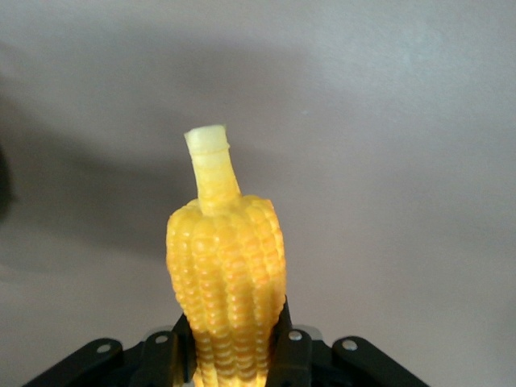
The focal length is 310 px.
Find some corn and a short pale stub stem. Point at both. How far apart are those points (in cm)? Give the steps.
Corn: pixel (224, 238), depth: about 11.0 cm
Short pale stub stem: pixel (206, 141), depth: about 11.6 cm
Gap across the image: about 3.6 cm
Depth gap = 11.6 - 11.0 = 0.6 cm
Total distance = sqrt(gap across the image^2 + depth gap^2) = sqrt(3.6^2 + 0.6^2) = 3.6 cm
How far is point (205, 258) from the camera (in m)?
0.110
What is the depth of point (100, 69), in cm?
31.0
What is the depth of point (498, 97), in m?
0.281
